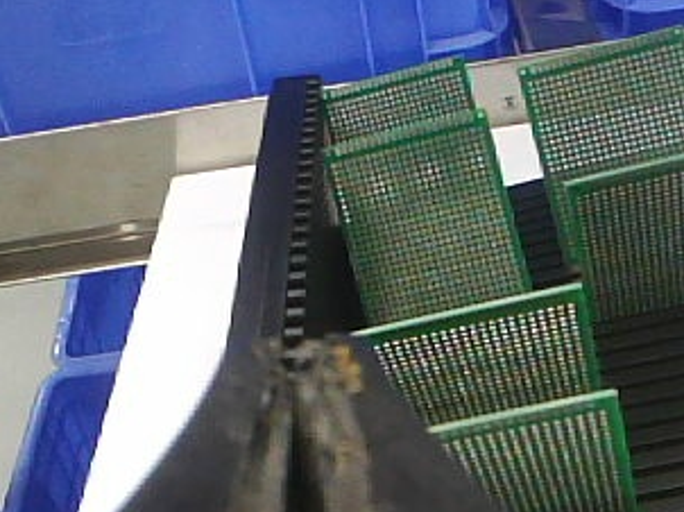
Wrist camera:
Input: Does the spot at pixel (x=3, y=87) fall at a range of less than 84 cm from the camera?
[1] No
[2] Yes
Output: 2
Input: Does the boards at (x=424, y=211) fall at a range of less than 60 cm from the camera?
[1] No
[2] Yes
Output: 2
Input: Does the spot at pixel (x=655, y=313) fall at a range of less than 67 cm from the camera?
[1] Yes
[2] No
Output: 1
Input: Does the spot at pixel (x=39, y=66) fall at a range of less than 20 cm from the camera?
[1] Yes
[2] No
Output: 2
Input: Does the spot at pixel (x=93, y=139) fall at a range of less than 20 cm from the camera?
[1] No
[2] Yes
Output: 1
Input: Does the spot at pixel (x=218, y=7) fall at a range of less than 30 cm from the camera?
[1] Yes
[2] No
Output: 2
